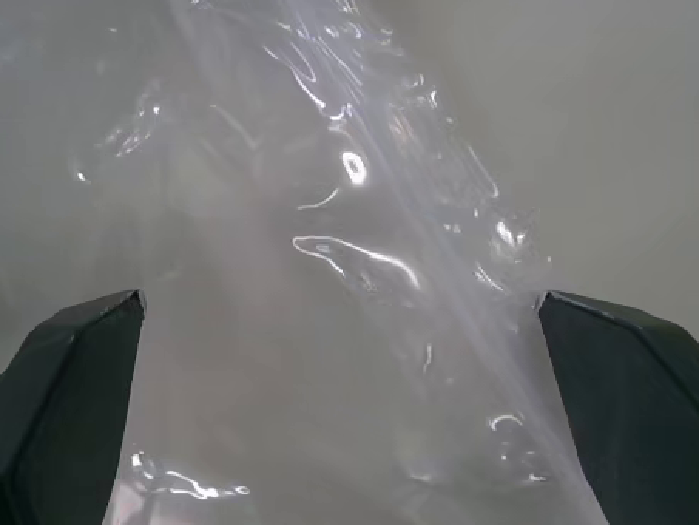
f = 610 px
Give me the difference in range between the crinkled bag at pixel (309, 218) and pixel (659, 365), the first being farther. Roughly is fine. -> Roughly 40 millimetres
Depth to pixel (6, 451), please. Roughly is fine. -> Roughly 57 millimetres
